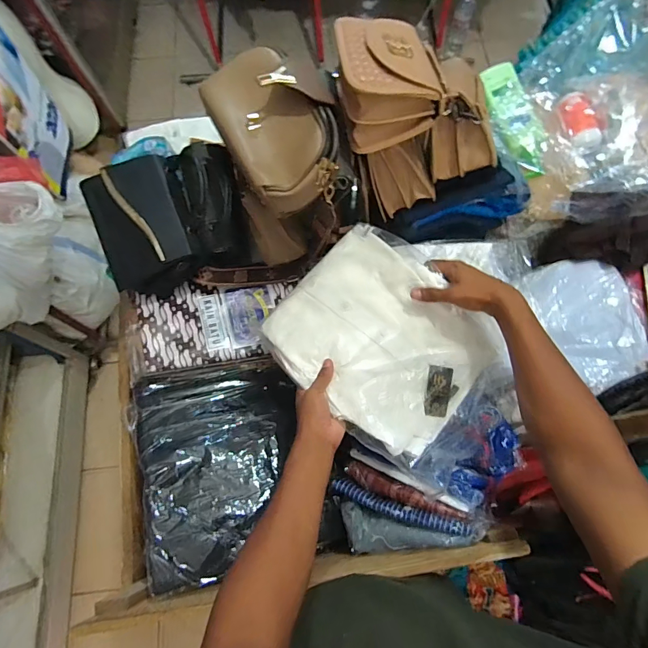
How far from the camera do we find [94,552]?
4.280 feet

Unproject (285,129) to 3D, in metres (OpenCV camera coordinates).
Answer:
(-0.050, -0.260, 0.561)

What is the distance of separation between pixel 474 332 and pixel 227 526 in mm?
475

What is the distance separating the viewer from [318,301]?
635 millimetres

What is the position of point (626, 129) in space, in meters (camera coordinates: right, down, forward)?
(0.541, -0.344, 0.700)

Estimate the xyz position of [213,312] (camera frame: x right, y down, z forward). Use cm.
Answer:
(-19.8, -1.7, 73.0)

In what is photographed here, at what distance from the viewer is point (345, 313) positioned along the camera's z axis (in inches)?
24.30

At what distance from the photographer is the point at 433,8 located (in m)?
1.88

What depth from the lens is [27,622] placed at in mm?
1075

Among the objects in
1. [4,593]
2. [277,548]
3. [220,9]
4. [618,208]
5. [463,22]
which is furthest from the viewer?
[220,9]

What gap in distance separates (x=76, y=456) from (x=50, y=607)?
43.2 cm

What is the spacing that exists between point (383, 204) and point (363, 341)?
233 millimetres

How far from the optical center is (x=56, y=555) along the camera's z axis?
118.5 cm

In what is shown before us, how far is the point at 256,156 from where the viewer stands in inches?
21.82

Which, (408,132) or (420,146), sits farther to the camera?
(420,146)

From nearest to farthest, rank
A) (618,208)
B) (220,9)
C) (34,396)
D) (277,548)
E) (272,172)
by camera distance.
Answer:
(277,548), (272,172), (618,208), (34,396), (220,9)

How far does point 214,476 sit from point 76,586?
1.04 metres

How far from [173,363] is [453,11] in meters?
2.08

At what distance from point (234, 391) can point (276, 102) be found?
447mm

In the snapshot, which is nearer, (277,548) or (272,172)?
(277,548)

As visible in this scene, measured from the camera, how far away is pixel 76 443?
1.36 metres

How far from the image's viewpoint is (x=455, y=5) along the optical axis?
1846 mm
